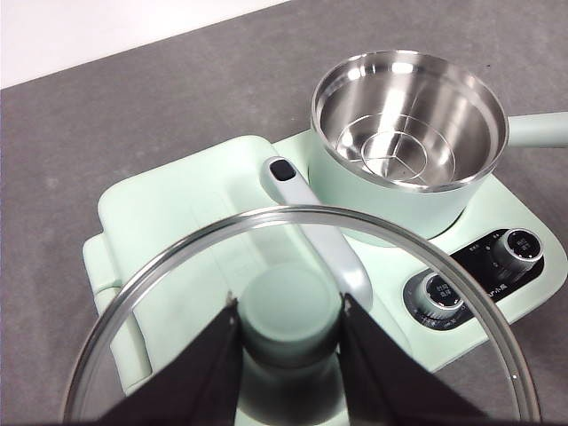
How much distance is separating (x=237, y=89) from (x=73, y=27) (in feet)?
0.765

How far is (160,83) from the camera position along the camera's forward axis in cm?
55.7

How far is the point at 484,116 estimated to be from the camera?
340 millimetres

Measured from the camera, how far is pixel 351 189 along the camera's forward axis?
1.027ft

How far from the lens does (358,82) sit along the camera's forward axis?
0.362 metres

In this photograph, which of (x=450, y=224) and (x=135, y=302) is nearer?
(x=135, y=302)

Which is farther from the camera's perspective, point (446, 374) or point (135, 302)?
point (446, 374)

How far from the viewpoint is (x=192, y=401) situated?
0.238 ft

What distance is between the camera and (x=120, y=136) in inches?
19.78

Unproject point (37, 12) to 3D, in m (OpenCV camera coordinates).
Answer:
(-0.319, -0.253, 0.508)

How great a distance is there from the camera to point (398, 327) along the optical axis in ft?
0.948

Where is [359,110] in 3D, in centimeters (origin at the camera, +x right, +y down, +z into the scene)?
(6.5, -9.6, 37.7)

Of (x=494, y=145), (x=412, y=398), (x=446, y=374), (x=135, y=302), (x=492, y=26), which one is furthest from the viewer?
(x=492, y=26)

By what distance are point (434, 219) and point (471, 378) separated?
0.143 m

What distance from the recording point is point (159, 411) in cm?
7.0

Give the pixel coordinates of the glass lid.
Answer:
[303, 311]

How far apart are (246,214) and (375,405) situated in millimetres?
114

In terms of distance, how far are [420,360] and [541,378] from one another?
13.3 cm
